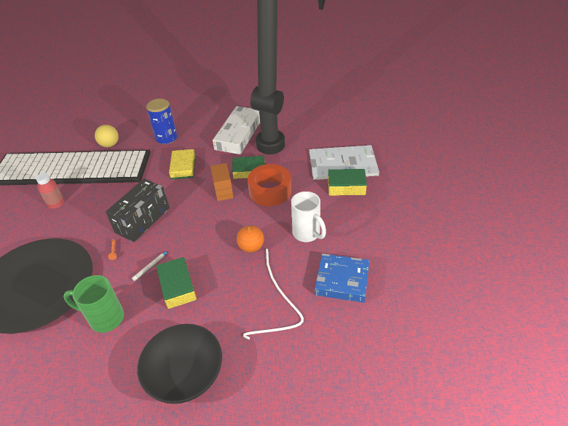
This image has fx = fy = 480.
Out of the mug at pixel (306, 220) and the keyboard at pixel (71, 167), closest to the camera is the mug.
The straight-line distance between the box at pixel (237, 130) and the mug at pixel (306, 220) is 0.45m.
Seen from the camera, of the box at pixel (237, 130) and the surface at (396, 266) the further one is the box at pixel (237, 130).
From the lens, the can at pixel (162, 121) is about 1.38m away.
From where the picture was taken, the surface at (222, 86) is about 1.66m away.
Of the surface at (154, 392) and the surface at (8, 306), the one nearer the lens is the surface at (154, 392).
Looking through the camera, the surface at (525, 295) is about 1.02m away.
